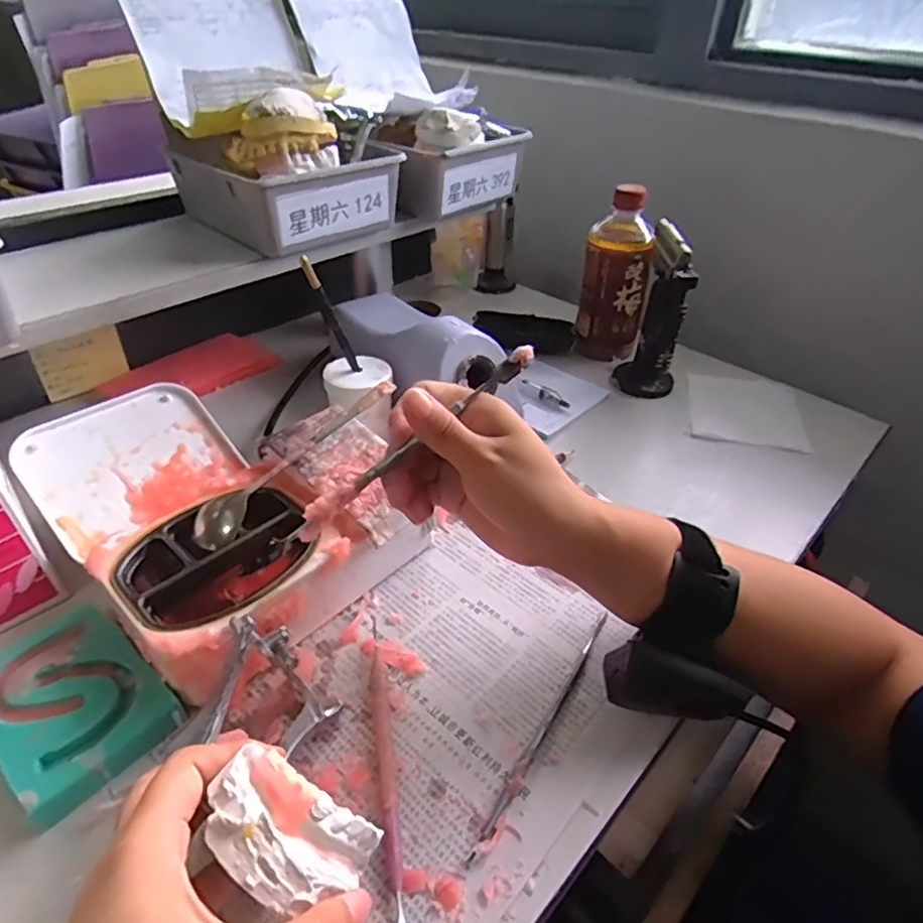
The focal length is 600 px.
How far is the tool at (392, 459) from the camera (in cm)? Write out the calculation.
Edges: (283, 544), (530, 348)
Actual size across the line of sight ≈ 16.5 cm
Size in the image = √((530 − 283)² + (544 − 348)²) = 315 px
Distance = focal length × actual size / size in the image = 600 × 16.5 / 315 = 31.4 cm
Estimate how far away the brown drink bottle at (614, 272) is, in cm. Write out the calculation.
Edges: (628, 183), (603, 362)
Actual size across the line of sight ≈ 18.1 cm
Size in the image = √((628 − 603)² + (362 − 183)²) = 181 px
Distance = focal length × actual size / size in the image = 600 × 18.1 / 181 = 60.0 cm
